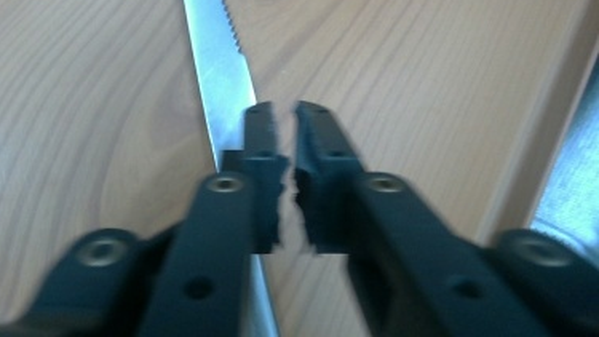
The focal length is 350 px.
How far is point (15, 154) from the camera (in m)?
0.126
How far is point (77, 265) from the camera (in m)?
0.058
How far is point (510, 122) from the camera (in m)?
0.162
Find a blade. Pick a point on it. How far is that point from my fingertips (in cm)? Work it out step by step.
Where the fingertips would meet: pixel (291, 151), depth ≈ 11.2 cm
Blade: pixel (226, 87), depth ≈ 13.7 cm
Ahead = object depth - fingertip depth = 13.7 - 11.2 = 2.5 cm
Right of the fingertips ≈ -2.4 cm
Down from the fingertips ≈ -2.5 cm
Distance = √(ahead² + right² + down²) = √(2.5² + (-2.4)² + (-2.5)²) = 4.3 cm
